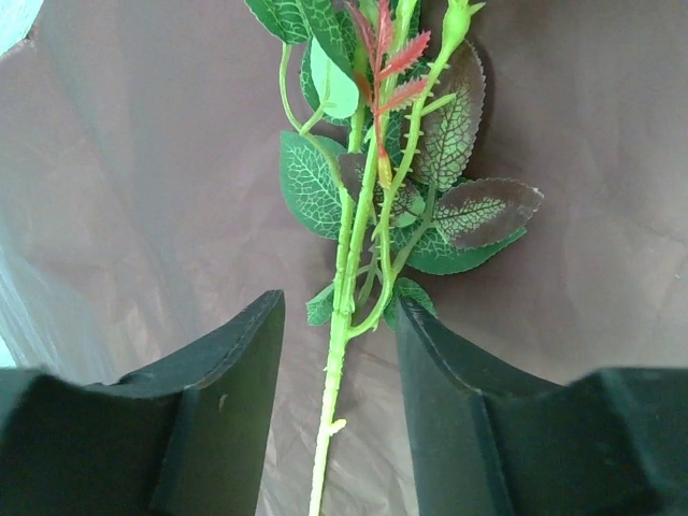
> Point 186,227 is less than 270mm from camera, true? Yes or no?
Yes.
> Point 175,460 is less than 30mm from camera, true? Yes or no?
No.
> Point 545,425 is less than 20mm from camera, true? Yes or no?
No.
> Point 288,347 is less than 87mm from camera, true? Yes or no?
No.
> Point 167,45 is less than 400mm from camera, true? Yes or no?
Yes.
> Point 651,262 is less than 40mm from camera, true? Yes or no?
No.
